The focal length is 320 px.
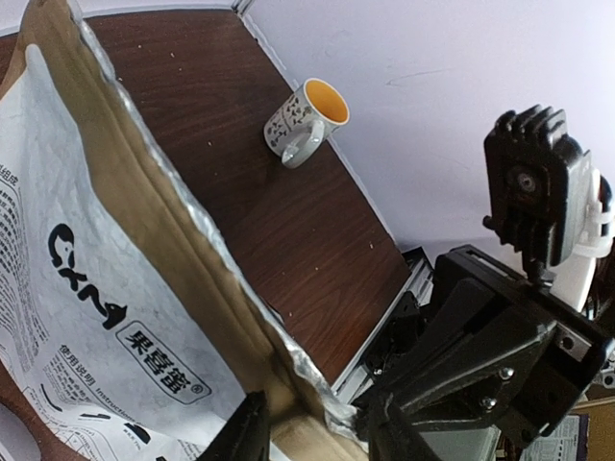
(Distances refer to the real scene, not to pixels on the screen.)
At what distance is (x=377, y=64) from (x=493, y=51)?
22.0cm

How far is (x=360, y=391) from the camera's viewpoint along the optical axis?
46.5cm

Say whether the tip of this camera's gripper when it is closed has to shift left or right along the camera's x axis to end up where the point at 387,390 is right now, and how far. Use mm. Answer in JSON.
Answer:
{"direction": "right", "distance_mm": 26}

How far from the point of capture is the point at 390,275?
609 mm

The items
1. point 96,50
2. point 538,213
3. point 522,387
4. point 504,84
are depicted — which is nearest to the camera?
point 96,50

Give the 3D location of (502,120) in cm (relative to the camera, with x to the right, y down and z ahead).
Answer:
(6.4, -4.1, 9.4)

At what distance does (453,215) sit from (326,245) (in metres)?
0.27

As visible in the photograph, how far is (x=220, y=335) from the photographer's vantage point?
0.321ft

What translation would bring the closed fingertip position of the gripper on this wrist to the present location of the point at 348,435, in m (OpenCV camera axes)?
(0.011, 0.018, 0.010)

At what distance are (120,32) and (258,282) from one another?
46.8 centimetres

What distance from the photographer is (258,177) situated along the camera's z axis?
0.48 meters

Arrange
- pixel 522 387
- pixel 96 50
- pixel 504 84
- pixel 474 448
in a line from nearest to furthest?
1. pixel 96 50
2. pixel 522 387
3. pixel 504 84
4. pixel 474 448

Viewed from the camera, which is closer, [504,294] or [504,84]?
[504,294]

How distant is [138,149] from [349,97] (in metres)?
0.60

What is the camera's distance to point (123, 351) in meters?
0.10

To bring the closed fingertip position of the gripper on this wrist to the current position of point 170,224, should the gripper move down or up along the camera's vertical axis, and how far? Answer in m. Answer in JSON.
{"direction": "up", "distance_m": 0.057}

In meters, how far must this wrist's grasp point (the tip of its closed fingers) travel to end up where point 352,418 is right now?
0.02

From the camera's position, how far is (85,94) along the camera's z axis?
7.5 cm

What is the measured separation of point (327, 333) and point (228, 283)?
40.2 cm

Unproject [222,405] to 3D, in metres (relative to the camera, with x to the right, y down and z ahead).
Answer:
(-0.036, 0.064, 0.112)

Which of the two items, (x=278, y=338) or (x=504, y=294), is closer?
(x=278, y=338)

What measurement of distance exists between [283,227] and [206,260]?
396 millimetres

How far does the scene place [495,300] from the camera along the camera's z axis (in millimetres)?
128

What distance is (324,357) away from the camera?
1.468 feet

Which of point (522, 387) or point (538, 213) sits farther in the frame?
point (522, 387)

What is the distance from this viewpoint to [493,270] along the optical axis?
0.485 feet

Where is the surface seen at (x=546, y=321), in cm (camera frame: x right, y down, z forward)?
(9.7, 3.4, 11.0)
